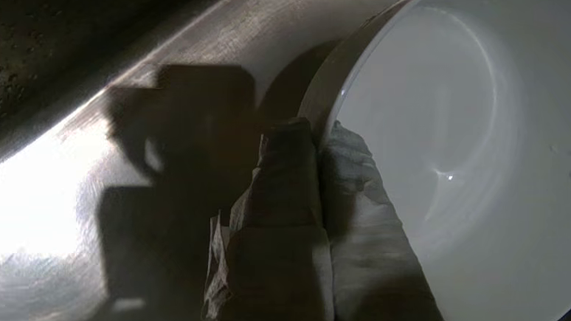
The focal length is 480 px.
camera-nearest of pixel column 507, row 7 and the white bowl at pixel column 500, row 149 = Pixel column 507, row 7
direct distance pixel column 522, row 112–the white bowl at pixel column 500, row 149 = 17 millimetres
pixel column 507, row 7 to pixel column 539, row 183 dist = 75 millimetres
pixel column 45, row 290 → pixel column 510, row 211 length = 203 millimetres
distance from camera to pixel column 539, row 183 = 198 millimetres
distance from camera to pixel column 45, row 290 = 204 millimetres
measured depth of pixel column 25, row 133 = 202 millimetres
